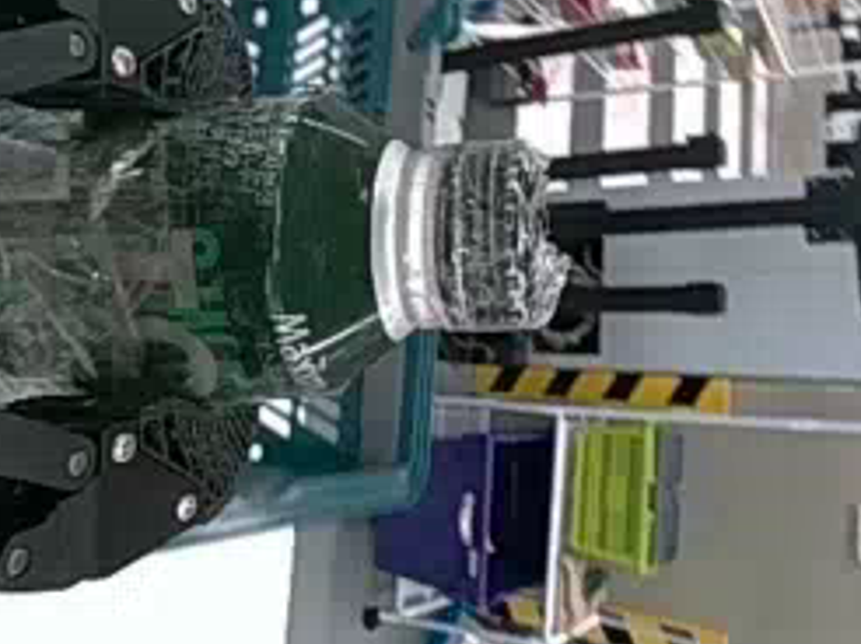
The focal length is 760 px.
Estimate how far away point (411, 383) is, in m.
0.412
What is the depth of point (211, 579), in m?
0.594
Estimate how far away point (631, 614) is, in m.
1.999
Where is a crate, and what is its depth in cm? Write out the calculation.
Location: (628, 456)
Edge pixels: (626, 425), (626, 568)
Size in the image = 568 - 425 = 143 px
True size ≈ 32.1 cm
Distance = focal length · true size / size in the image = 760 · 32.1 / 143 = 170.6 cm
